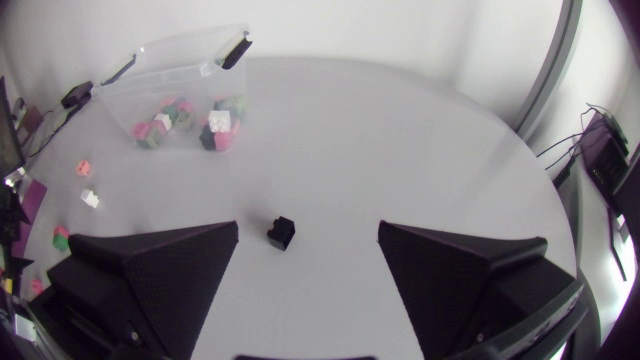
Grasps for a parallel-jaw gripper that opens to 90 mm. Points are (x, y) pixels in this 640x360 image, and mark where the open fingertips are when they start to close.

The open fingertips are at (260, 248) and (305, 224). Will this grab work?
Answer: Yes

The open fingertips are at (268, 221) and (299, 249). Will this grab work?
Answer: Yes

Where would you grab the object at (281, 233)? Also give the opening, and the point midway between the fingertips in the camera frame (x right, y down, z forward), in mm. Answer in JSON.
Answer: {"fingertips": [[267, 228], [298, 243]], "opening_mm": 46, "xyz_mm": [-37, 86, 280]}

